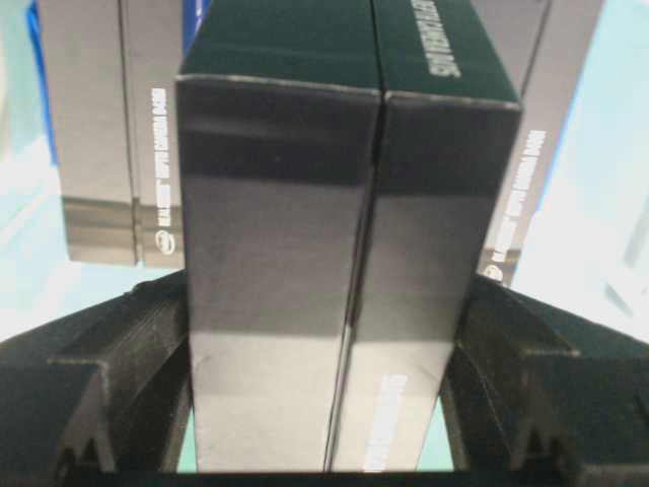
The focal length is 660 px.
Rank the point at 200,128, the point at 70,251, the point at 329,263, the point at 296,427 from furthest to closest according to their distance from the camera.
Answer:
1. the point at 70,251
2. the point at 296,427
3. the point at 329,263
4. the point at 200,128

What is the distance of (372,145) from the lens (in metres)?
0.10

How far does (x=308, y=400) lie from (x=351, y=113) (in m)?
0.07

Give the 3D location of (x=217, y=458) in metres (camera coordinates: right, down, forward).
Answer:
(-0.024, 0.047, 0.152)

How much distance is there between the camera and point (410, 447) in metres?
0.15

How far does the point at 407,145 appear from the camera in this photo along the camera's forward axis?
104 mm

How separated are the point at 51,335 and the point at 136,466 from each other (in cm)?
3.0

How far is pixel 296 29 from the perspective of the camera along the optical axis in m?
0.11

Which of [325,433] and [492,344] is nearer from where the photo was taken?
[492,344]

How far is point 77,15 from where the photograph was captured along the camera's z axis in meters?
0.24

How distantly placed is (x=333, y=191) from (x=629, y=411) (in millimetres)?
55

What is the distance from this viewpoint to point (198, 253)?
11.9 centimetres

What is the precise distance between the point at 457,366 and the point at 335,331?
0.083ft

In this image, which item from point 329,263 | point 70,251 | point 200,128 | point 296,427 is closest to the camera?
point 200,128

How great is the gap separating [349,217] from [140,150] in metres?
0.18

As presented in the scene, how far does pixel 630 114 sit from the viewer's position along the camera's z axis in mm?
322

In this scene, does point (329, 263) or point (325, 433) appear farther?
point (325, 433)

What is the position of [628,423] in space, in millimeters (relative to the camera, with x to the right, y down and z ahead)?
(37, 20, 79)

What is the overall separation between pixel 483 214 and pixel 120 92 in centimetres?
18.9

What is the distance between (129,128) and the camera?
0.874ft

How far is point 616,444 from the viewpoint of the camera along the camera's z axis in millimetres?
78

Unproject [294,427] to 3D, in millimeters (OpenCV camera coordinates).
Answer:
(-6, 39, 147)

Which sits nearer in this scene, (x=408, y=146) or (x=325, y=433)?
(x=408, y=146)
